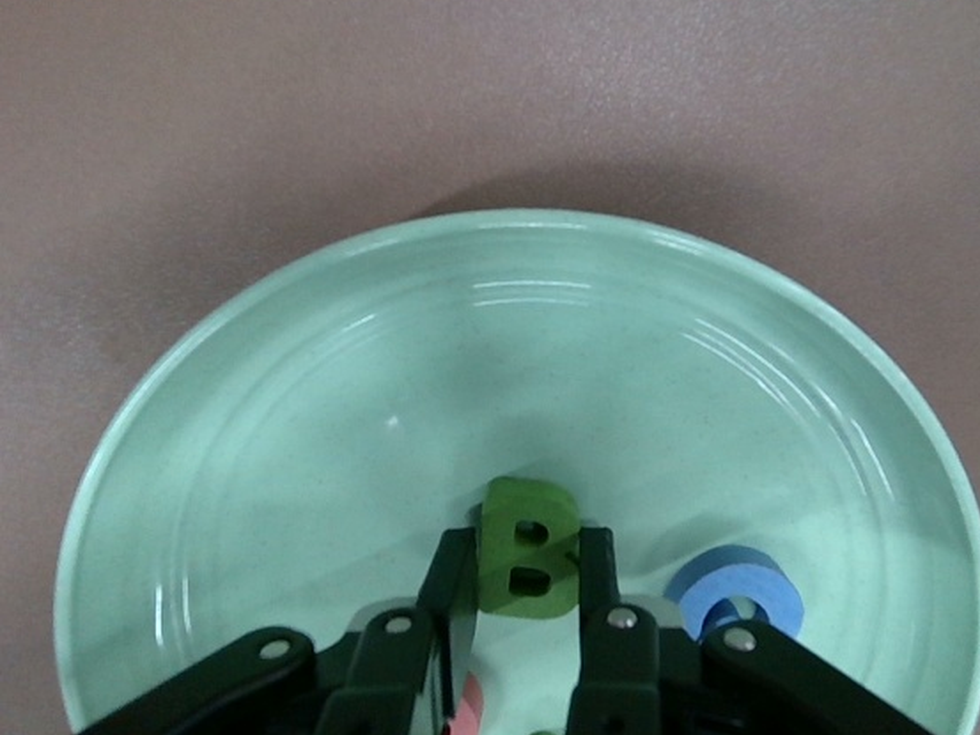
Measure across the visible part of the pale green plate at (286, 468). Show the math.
Real size: about 17.1 cm
Edges: (91, 465), (963, 476)
Size in pixels = sqrt((963 - 91)^2 + (476 - 465)^2) = 872 px
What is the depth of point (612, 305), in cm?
14.7
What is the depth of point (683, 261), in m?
0.130
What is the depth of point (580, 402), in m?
0.156
